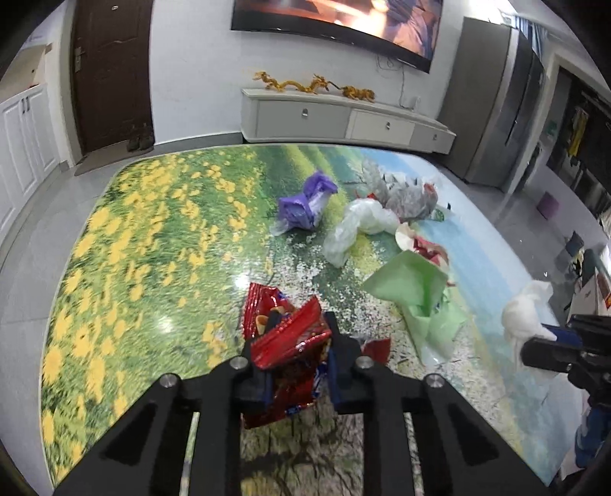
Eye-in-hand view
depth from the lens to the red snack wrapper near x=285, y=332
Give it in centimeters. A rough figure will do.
10cm

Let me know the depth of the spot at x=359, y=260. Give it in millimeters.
202mm

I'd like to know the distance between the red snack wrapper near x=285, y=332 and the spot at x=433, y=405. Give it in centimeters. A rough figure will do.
7cm

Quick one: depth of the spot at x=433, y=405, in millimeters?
55mm

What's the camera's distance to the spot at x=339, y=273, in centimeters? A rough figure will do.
19cm

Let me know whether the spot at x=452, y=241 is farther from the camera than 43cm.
no

